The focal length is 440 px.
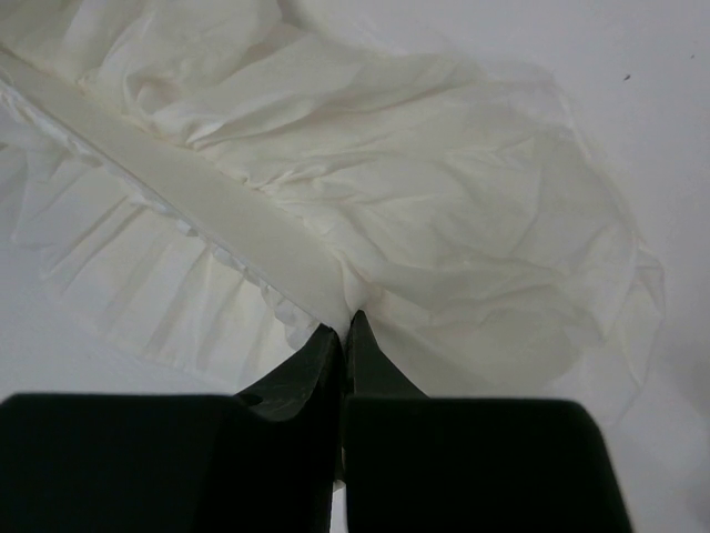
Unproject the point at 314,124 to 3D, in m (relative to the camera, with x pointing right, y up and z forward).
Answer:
(-0.028, 0.077, 0.243)

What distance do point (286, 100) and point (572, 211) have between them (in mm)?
178

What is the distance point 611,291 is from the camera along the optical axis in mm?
264

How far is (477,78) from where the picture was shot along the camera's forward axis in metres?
0.256

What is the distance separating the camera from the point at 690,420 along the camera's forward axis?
0.284 m

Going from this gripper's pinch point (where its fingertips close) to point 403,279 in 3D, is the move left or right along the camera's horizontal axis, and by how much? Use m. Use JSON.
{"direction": "right", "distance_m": 0.026}

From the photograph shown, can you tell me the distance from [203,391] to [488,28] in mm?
285

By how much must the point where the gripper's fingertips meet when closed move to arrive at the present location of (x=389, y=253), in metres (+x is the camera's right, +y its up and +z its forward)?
(0.019, 0.024, 0.083)

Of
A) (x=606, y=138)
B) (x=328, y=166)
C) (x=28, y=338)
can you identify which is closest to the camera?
(x=328, y=166)

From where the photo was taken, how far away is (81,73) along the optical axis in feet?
0.815

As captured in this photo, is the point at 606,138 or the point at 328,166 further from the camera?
the point at 606,138

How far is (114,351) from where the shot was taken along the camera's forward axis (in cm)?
28.5

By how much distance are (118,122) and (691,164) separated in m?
0.343

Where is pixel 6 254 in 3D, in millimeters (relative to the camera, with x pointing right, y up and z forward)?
(-231, 6, 277)

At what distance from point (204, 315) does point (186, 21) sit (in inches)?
6.69

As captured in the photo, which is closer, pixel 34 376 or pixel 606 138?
pixel 606 138

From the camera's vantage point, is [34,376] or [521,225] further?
[34,376]

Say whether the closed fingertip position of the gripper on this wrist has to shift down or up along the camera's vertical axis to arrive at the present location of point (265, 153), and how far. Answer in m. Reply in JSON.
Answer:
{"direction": "up", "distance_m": 0.079}

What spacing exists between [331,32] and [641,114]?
0.627 ft

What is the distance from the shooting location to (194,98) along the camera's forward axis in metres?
0.239

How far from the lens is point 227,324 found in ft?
0.890

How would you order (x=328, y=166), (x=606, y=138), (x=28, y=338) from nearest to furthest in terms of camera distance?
(x=328, y=166)
(x=606, y=138)
(x=28, y=338)

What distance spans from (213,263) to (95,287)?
0.079 metres

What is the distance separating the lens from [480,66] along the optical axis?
0.256m

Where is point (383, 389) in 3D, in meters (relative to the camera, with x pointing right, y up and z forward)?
(0.003, -0.024, 0.082)

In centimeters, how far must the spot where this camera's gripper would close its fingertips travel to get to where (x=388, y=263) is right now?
8.5

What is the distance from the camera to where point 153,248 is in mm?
271
